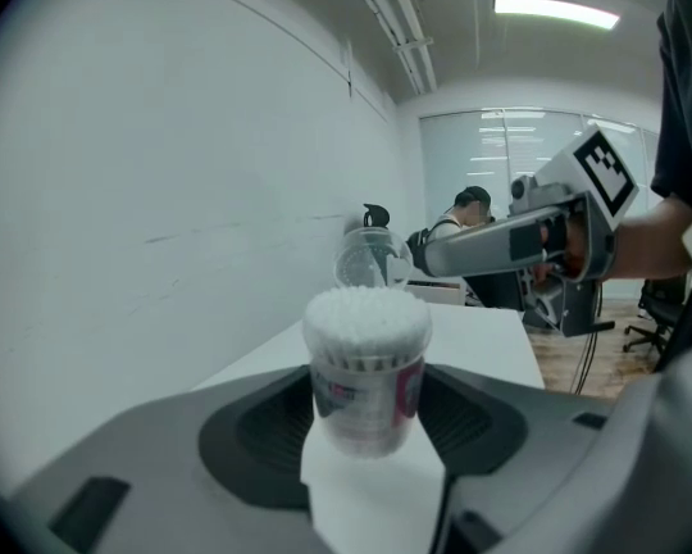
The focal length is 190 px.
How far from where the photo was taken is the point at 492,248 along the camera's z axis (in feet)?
0.315

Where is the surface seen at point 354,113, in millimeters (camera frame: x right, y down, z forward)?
(35, -1248, 1209)

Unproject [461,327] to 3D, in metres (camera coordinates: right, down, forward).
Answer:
(0.284, 0.128, 0.419)

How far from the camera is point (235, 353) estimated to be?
63.7cm

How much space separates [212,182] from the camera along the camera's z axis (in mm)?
534

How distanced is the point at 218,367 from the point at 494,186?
2933mm

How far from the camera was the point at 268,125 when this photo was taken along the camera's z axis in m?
0.665

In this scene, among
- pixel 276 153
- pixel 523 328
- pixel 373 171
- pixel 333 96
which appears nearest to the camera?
pixel 523 328

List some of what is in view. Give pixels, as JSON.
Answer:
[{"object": "clear container", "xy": [365, 425]}]

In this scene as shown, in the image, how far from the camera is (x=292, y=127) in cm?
77.2

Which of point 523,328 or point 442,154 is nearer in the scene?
point 523,328

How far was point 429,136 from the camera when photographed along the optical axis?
6.618 ft

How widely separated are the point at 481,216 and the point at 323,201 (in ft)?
3.043

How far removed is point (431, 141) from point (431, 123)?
0.838ft

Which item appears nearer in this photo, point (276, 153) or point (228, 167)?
point (228, 167)

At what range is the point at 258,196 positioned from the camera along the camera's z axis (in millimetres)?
688

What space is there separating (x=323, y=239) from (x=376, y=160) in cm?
105.9

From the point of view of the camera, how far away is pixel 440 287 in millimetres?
784
